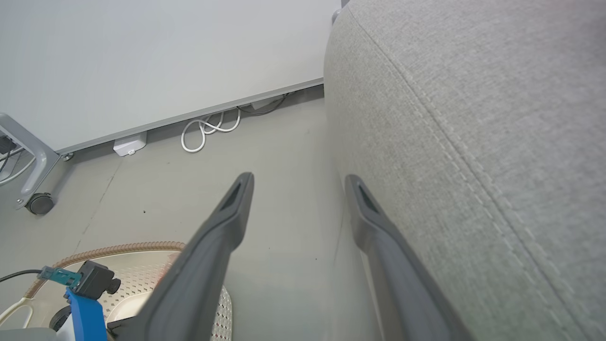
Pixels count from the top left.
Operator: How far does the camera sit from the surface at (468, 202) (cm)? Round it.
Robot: 10
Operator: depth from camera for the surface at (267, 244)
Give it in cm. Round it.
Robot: 46
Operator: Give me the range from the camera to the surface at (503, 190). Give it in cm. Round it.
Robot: 9
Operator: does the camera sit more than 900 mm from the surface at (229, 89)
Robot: nope
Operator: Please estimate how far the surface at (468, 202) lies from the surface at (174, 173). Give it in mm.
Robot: 687
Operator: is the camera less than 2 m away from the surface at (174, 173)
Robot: yep
